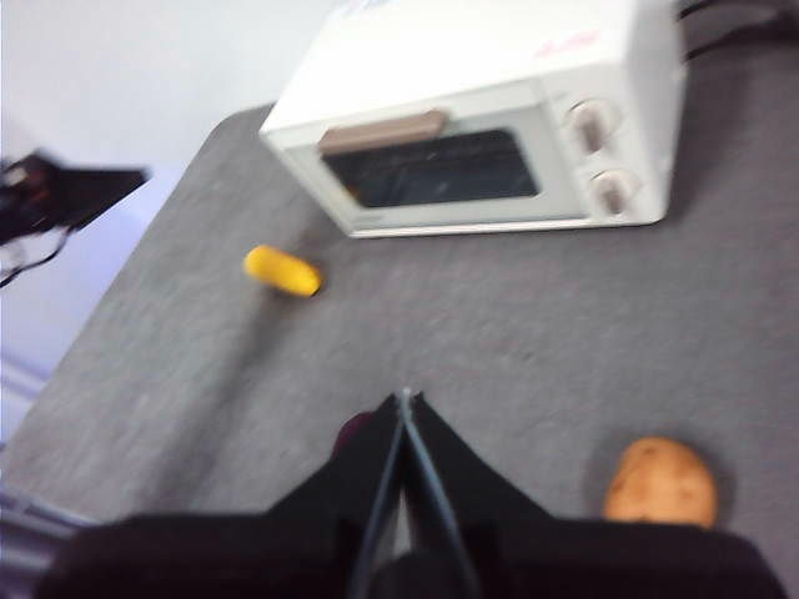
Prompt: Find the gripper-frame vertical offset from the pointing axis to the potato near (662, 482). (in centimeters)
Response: 16.9 centimeters down.

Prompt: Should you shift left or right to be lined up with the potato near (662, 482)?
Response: Right.

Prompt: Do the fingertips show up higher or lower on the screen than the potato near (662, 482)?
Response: Higher.

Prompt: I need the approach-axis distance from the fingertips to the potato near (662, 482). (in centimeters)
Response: About 18.0 centimeters.

